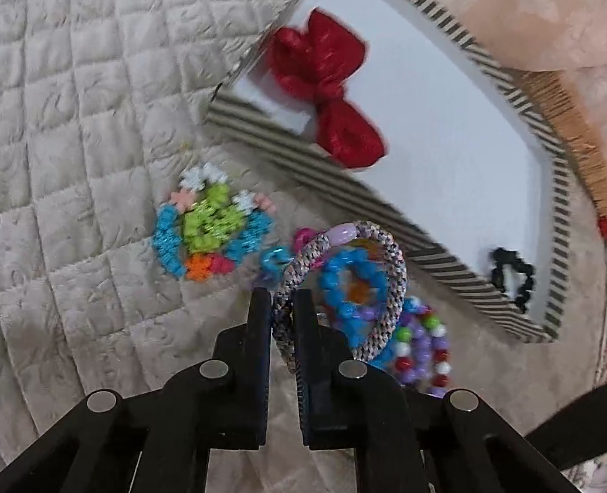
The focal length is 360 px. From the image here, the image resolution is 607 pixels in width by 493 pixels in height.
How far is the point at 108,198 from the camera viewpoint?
153mm

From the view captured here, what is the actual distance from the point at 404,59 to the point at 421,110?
0.050 m

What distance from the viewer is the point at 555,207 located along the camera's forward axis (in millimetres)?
322

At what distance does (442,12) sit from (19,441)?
43.0 cm

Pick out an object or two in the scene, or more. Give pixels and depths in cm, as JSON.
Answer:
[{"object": "black-and-white striped tray", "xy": [559, 189], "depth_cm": 32.5}, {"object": "satin red bow", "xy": [331, 95], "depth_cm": 19.7}, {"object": "crinkled black scrunchie", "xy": [512, 278], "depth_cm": 28.7}]

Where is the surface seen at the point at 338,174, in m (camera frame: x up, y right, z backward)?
(0.035, 0.018, -0.176)

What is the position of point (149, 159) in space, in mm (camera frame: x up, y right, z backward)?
(43, -77, -166)

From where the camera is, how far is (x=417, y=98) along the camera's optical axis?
0.264 meters

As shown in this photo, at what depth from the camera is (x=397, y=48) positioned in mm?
267

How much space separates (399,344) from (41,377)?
0.186 meters

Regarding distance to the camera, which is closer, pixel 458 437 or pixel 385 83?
pixel 458 437

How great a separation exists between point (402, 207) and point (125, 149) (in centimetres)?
17.2

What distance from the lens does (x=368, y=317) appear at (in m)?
0.204

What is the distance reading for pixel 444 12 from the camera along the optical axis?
263mm

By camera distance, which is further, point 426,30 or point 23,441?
point 426,30

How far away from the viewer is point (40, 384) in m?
0.121

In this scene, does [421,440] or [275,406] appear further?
[275,406]

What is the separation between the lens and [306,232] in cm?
19.4
